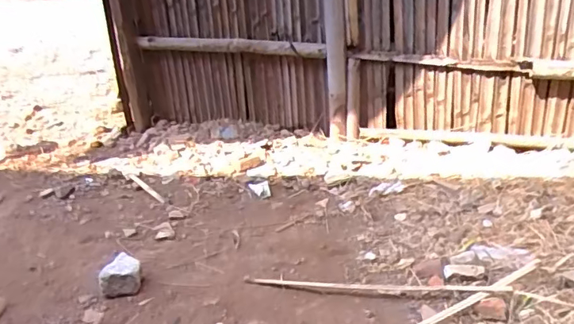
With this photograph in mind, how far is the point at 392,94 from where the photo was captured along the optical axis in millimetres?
2103

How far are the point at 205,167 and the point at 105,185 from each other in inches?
15.61

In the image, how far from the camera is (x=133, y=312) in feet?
4.274

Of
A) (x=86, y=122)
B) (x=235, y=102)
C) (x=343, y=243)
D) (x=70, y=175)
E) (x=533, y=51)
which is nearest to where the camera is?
(x=343, y=243)

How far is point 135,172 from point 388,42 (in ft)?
3.790

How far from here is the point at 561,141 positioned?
193.3 cm

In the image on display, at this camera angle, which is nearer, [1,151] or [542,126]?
[542,126]

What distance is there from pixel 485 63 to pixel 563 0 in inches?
12.83

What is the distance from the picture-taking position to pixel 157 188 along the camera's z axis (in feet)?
6.667

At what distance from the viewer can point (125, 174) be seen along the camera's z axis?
2.101 m

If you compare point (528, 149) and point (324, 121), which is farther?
point (324, 121)

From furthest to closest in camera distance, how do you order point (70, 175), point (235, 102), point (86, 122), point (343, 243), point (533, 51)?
point (86, 122) > point (235, 102) > point (70, 175) > point (533, 51) > point (343, 243)

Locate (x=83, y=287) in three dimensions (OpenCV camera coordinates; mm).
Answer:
(-558, 345, 1394)

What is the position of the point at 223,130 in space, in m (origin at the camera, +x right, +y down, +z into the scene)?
(-0.288, -0.141, 2.293)

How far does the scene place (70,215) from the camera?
1.800m

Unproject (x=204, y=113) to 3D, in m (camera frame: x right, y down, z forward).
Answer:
(-0.388, -0.230, 2.399)

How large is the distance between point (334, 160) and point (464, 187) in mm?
538

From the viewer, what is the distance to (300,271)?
4.827 ft

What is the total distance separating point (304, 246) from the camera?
1.560m

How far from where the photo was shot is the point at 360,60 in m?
2.049

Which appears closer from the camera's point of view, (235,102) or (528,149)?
(528,149)

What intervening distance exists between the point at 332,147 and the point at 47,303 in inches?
47.93

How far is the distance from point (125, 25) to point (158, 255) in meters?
1.385
